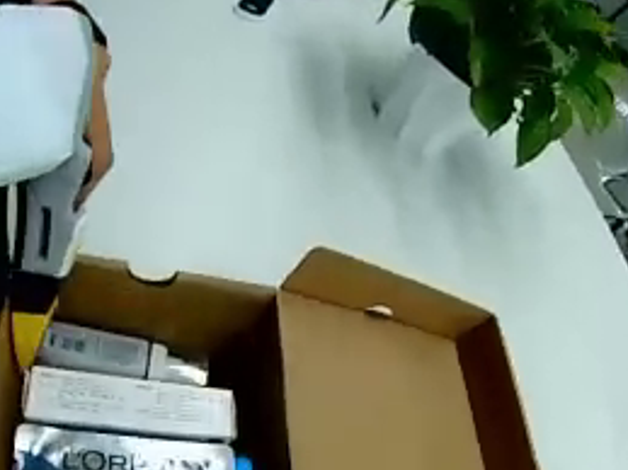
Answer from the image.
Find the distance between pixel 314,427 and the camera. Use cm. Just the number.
25.4
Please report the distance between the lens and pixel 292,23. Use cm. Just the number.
81.4
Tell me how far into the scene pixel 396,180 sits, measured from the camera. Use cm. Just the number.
62.9
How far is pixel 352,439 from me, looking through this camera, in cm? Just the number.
26.2
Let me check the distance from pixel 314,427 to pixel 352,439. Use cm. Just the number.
2.5
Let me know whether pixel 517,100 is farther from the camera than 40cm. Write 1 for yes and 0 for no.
1
